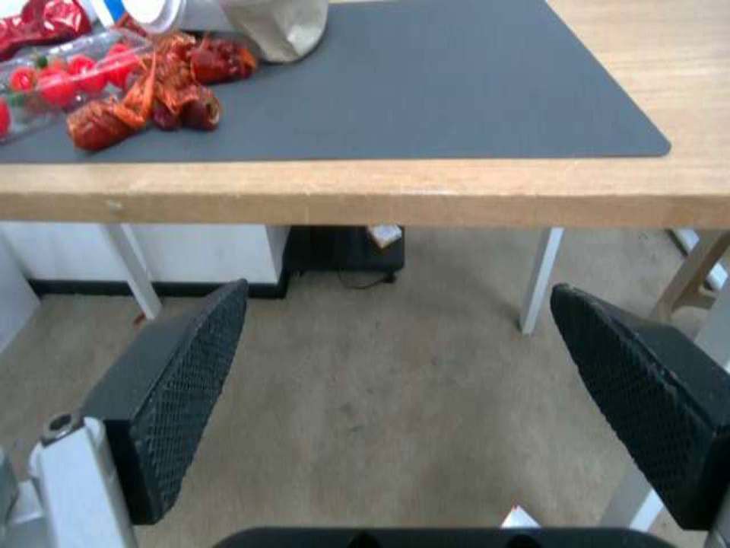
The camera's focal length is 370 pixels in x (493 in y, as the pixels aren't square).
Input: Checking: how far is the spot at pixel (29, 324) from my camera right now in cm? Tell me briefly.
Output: Close to 122 cm.
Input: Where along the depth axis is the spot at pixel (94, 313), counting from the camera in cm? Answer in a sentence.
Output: It's 123 cm away.
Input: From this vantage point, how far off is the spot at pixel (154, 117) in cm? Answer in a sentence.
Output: It's 33 cm away.
